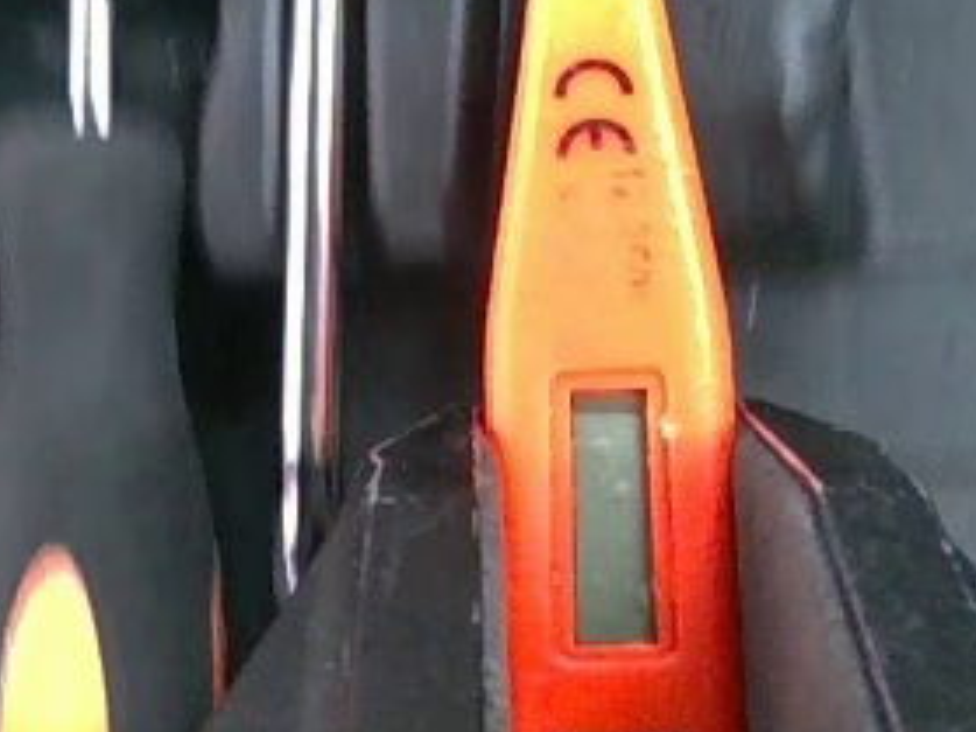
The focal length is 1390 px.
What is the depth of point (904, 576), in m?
0.072
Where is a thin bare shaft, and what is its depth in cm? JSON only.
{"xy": [313, 61], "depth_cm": 12.2}
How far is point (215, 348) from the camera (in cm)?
12.5
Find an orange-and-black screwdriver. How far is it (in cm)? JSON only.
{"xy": [57, 688], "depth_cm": 10.7}
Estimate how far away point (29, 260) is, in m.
0.118
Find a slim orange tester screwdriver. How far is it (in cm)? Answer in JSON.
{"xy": [606, 411], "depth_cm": 9.1}
